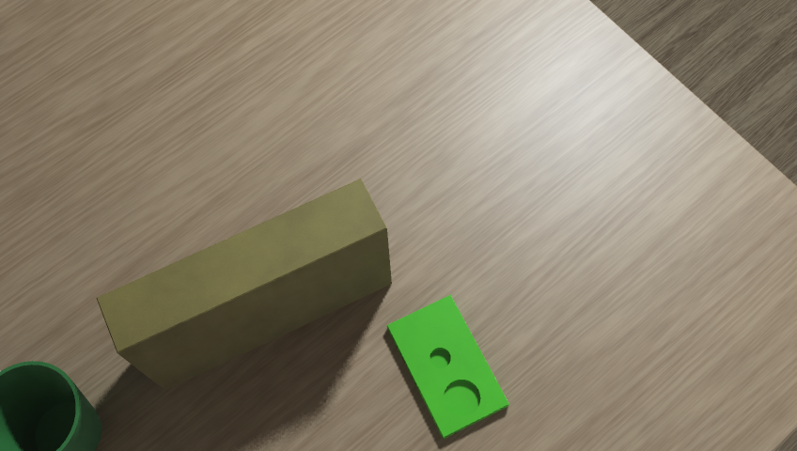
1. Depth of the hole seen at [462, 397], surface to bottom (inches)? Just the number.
0.2
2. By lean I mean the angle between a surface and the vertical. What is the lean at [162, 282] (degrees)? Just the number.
90
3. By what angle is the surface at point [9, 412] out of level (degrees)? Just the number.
82
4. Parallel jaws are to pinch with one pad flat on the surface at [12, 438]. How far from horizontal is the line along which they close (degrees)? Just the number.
8
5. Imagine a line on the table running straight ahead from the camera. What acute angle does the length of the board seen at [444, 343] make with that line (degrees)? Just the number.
23
